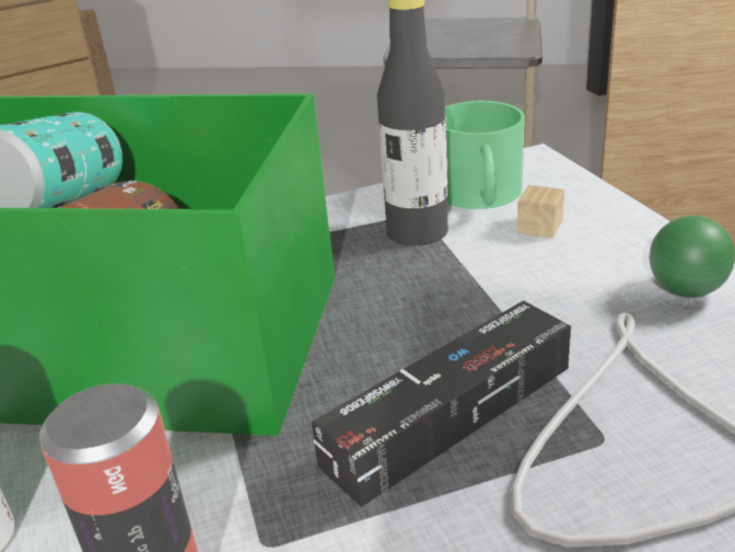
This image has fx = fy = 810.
If I'm looking through this camera, how far away is the spot at (x=560, y=542)? -> about 455 millimeters
how far apart the spot at (x=82, y=492) and the box located at (x=439, y=400) -> about 223 millimeters
Estimate the true distance between the mug located at (x=483, y=153) and the spot at (x=560, y=542). -> about 407 millimeters
